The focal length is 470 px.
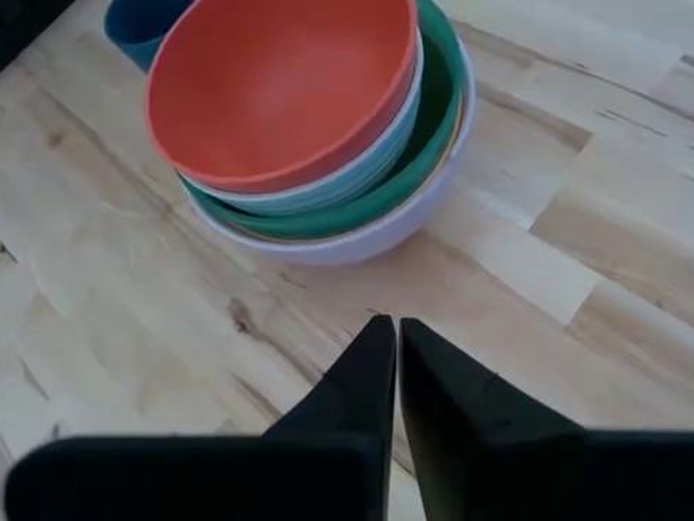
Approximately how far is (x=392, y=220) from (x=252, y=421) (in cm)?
17.0

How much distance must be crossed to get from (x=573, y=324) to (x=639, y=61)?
20.3cm

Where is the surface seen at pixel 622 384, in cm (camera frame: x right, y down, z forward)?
(15.6, 7.0, 26.2)

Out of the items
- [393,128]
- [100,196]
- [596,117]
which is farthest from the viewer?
[100,196]

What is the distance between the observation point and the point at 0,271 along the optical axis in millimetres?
418

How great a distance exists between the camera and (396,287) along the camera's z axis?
12.51 inches

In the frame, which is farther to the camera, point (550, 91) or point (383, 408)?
point (550, 91)

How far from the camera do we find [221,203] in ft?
0.819

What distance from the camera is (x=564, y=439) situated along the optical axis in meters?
0.040

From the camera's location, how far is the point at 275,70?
0.283m

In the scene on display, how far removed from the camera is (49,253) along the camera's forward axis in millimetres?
410

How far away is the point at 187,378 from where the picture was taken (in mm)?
334

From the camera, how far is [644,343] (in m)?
0.266

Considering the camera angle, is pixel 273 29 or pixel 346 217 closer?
pixel 346 217

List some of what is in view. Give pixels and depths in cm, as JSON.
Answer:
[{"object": "table", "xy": [324, 322], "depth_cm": 32.2}]

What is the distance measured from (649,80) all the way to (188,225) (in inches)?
14.17

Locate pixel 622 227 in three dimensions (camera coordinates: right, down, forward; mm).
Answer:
(174, -21, 294)

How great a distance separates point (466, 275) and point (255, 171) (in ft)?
0.491
